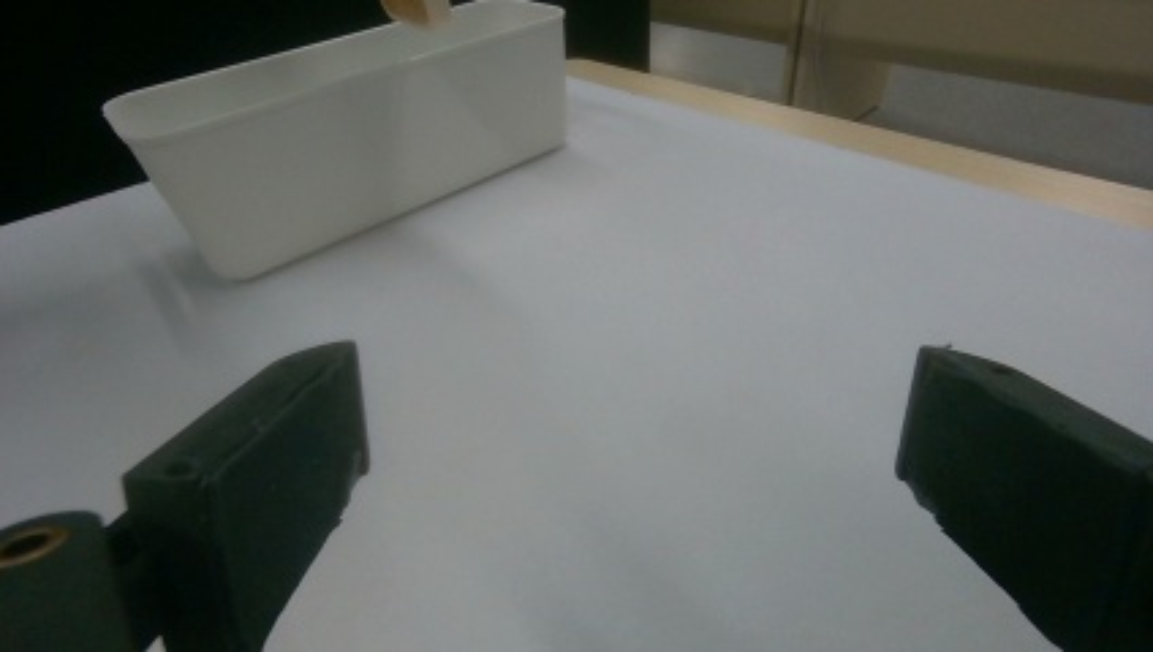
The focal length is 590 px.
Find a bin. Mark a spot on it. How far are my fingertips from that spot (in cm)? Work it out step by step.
Where the fingertips would meet: at (622, 360), depth ≈ 11.2 cm
Bin: at (341, 134), depth ≈ 34.3 cm
Ahead = object depth − fingertip depth = 34.3 − 11.2 = 23.1 cm
Right of the fingertips ≈ -14.5 cm
Down from the fingertips ≈ -11.8 cm
Total distance = √(ahead² + right² + down²) = √(23.1² + (-14.5)² + (-11.8)²) = 29.7 cm
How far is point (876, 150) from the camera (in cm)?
45.5
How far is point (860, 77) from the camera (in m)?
2.021
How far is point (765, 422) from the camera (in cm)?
24.0
